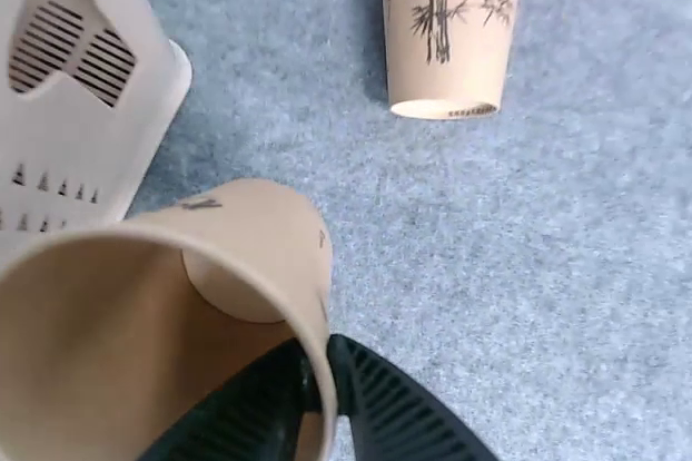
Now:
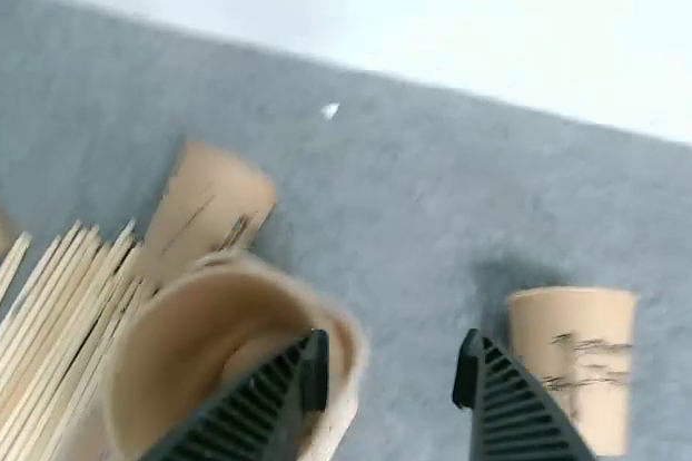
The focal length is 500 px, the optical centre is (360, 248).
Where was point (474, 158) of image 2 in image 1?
out of view
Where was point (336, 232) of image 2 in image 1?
out of view
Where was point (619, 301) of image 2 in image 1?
out of view
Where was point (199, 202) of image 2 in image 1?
out of view
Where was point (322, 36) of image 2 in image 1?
out of view
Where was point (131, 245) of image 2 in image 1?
out of view
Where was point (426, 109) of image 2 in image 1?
out of view
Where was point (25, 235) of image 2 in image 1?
out of view
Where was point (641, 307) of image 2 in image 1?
out of view
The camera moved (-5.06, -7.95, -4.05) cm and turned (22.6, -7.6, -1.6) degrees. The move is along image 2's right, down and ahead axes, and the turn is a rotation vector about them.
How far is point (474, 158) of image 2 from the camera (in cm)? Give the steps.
Same point in image 1: out of view, so can't triangulate
Estimated depth: about 38.8 cm
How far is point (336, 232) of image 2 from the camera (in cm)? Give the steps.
Same point in image 1: out of view, so can't triangulate
Estimated depth: about 36.5 cm
